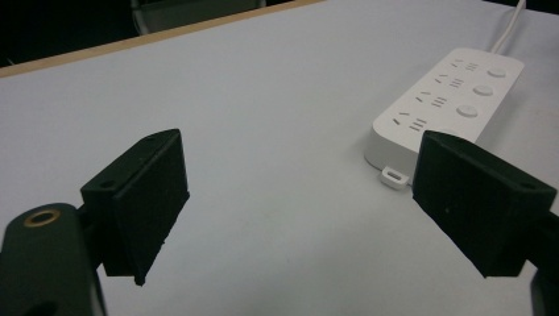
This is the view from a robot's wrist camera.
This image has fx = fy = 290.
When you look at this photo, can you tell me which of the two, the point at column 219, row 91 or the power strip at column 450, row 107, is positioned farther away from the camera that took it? the point at column 219, row 91
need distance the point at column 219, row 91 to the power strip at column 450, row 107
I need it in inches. 9 in
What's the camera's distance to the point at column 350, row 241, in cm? 19 cm
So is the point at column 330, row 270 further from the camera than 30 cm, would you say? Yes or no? no
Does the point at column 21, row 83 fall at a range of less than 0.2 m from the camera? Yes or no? no
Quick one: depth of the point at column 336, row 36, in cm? 44 cm
